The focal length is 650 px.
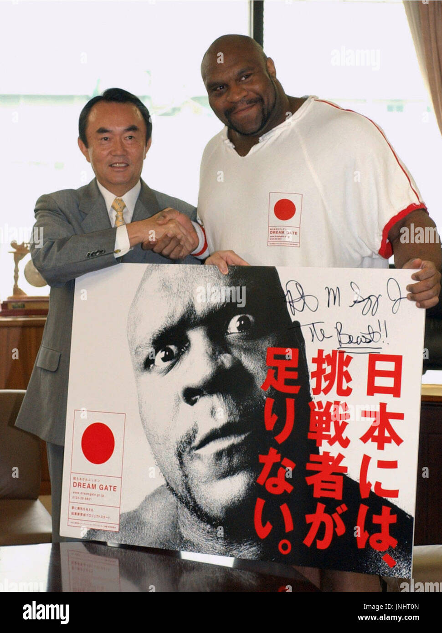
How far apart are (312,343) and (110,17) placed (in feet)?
11.7

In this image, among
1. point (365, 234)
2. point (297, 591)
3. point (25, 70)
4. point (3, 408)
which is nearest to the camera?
point (297, 591)

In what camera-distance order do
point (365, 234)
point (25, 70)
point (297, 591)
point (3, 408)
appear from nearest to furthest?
point (297, 591), point (365, 234), point (3, 408), point (25, 70)

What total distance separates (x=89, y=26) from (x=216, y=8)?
0.82m

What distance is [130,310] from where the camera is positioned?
55.0 inches

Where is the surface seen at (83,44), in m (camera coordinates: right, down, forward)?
(-0.87, -1.71, 4.11)

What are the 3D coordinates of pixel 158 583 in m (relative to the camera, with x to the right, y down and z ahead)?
(-0.11, 0.48, 1.17)

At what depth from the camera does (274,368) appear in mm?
1292

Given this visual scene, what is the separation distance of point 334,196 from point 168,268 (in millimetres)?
480

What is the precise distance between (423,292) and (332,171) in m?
0.49

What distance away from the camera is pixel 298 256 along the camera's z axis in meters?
1.63

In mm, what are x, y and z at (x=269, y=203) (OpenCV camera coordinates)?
(122, -284, 1640)

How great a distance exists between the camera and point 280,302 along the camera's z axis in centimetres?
130

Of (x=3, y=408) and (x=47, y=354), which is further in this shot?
(x=3, y=408)

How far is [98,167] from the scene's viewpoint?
1735mm

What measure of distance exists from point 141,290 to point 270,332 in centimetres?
30

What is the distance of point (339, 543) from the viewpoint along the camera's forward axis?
122 centimetres

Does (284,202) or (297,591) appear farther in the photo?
(284,202)

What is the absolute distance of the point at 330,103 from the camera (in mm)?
1678

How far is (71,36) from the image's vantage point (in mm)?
4109

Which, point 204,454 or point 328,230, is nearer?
point 204,454

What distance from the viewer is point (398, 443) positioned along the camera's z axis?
1.22 meters

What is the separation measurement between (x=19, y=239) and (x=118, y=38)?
4.65ft
